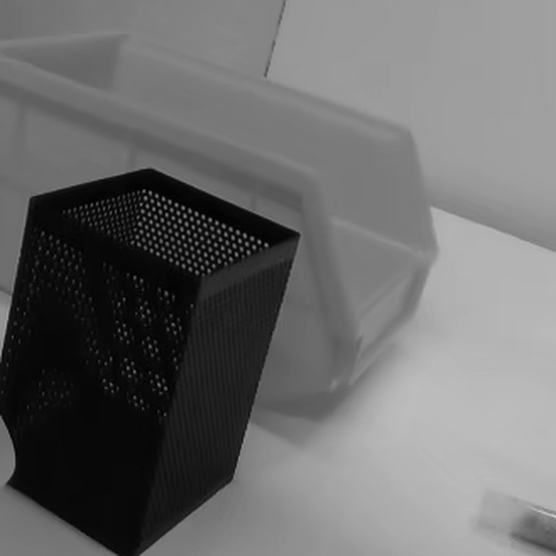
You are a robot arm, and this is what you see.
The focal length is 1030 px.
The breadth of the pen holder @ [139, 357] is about 3.9 inches.
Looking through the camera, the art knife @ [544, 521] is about 16.7 inches away.
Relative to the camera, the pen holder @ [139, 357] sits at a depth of 13.3 inches.
